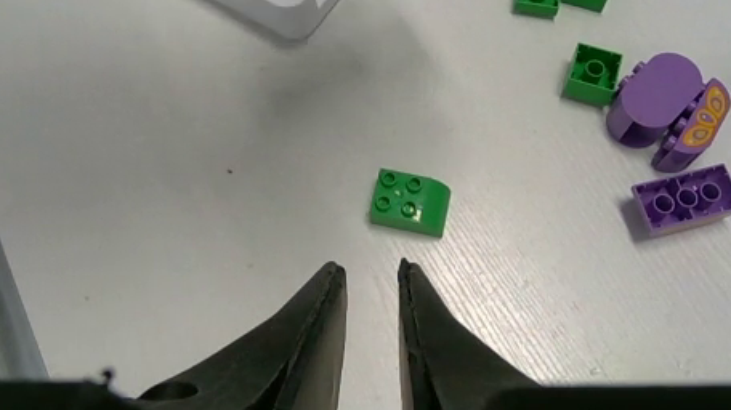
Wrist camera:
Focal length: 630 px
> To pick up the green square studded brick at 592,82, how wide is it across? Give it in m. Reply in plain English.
The green square studded brick at 592,82 is approximately 0.033 meters in width.
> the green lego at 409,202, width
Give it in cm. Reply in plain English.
To grasp the green lego at 409,202, the gripper must open about 4.7 centimeters.
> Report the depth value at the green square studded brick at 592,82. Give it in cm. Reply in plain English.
The green square studded brick at 592,82 is at a depth of 43.1 centimeters.
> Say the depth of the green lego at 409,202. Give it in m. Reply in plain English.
The depth of the green lego at 409,202 is 0.390 meters.
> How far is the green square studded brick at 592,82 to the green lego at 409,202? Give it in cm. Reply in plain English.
The Euclidean distance from the green square studded brick at 592,82 to the green lego at 409,202 measures 15.7 centimeters.
